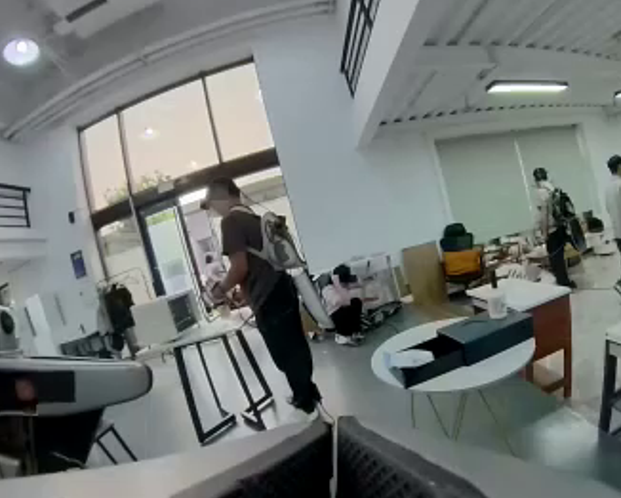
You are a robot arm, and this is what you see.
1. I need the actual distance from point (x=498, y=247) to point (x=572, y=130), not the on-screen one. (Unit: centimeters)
327.7 cm.
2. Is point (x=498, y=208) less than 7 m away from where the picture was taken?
Yes.
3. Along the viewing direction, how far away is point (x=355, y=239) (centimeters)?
452.0 cm.
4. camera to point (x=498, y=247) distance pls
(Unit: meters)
4.485 m.
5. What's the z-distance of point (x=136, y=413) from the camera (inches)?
102.5 in.
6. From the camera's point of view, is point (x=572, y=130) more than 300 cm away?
Yes.
